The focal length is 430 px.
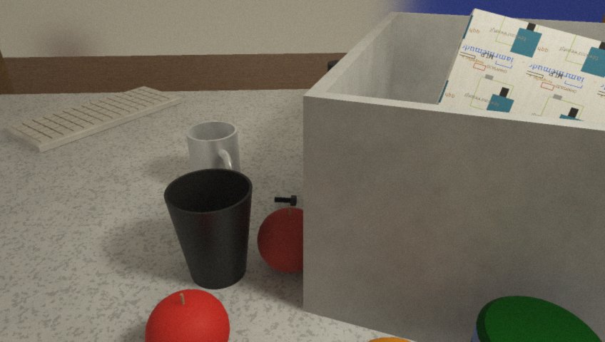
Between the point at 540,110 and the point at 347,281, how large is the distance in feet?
0.705

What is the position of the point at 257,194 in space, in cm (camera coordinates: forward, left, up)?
(60.4, 6.3, -3.4)

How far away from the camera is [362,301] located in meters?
0.387

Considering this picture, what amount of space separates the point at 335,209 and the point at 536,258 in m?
0.151

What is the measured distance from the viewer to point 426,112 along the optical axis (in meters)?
0.287

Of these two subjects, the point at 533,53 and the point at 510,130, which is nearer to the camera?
the point at 510,130

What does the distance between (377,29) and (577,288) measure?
0.352 metres

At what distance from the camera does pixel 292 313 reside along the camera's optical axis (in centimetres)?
41.6

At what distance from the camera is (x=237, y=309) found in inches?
16.55

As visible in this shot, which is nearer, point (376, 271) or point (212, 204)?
point (376, 271)

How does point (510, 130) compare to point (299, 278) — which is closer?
point (510, 130)

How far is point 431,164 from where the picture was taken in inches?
11.93

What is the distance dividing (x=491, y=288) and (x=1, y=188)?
2.144ft

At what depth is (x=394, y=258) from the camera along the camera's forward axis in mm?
352

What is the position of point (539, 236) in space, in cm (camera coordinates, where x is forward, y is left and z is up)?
(30.1, -16.6, -4.6)

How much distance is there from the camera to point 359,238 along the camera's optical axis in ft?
1.163

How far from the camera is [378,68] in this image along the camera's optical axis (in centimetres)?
53.7
